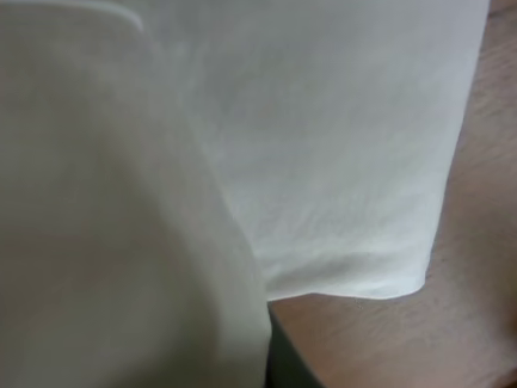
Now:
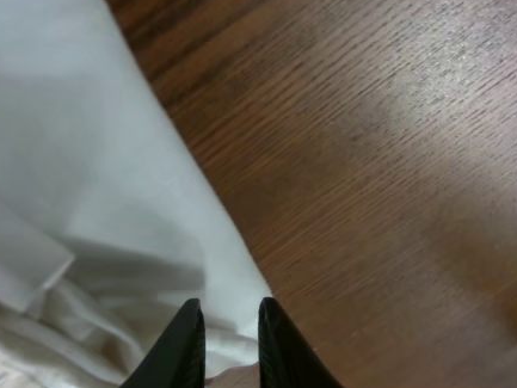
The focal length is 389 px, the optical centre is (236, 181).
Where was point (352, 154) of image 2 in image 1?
out of view
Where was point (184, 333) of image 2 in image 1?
on the gripper
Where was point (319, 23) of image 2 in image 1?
out of view
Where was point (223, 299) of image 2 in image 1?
[410, 209]
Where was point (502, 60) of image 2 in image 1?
out of view
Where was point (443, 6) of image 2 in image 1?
out of view
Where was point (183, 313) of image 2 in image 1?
on the gripper
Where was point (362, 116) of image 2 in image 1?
out of view
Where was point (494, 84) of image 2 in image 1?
out of view
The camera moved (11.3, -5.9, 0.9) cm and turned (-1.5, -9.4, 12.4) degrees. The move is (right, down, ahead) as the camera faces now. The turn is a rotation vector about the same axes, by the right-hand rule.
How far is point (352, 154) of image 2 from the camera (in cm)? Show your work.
Match in image 1: out of view, so can't triangulate
Depth ~ 13.9 cm
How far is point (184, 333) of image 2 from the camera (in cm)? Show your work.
Match in image 1: it moves with the camera, so can't triangulate
Depth ~ 7.7 cm
